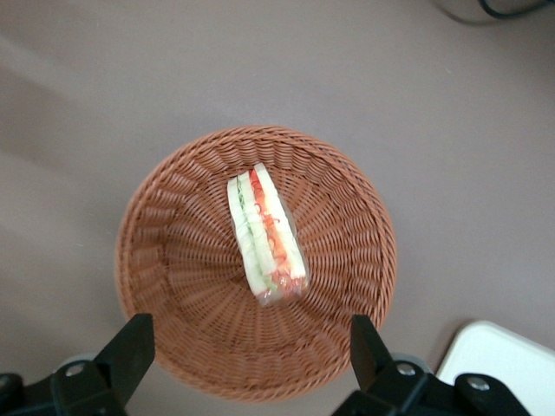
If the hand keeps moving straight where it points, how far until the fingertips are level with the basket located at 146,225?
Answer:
200 mm.
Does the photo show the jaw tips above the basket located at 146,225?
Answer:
Nope.
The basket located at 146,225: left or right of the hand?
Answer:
Hmm, left.
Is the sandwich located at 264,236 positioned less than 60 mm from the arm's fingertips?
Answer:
nope
